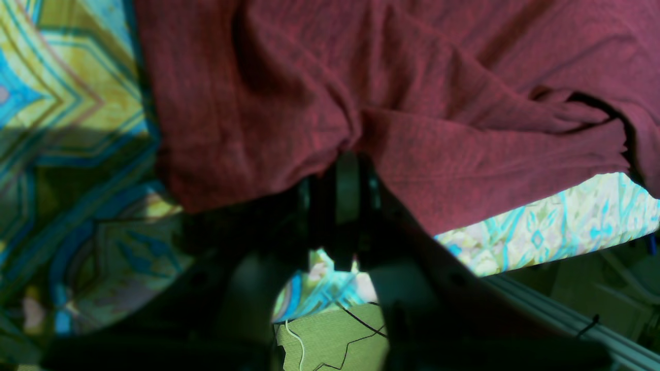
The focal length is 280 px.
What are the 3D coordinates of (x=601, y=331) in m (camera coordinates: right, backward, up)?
(0.282, -0.292, -0.152)

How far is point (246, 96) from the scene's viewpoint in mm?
92

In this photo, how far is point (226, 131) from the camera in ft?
0.294

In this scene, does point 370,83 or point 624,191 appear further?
point 624,191

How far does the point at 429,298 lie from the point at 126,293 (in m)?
0.100

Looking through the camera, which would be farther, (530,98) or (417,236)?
(530,98)

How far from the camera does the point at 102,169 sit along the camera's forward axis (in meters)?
0.086

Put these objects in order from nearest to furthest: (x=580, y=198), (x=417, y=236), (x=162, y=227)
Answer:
(x=417, y=236) → (x=162, y=227) → (x=580, y=198)

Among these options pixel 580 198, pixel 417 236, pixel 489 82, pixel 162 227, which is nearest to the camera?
pixel 417 236

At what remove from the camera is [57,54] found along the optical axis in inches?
2.99

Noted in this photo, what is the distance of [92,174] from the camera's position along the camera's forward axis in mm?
85

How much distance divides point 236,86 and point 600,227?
367 mm

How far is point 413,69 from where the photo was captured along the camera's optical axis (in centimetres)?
11.7

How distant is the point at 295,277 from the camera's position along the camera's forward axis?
0.411 ft

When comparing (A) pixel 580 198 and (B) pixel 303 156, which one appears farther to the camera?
(A) pixel 580 198

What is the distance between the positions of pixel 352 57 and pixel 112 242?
0.107 metres

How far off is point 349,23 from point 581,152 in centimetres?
17.9

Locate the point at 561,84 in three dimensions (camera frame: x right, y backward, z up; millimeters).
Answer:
(138, -169, 63)

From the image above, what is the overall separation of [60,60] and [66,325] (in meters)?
0.083

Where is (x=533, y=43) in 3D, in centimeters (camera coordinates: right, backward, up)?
(10.9, -15.2, 8.0)

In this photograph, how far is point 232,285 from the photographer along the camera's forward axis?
0.208 ft

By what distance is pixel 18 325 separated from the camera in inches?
3.32

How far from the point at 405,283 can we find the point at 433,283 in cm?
1.3
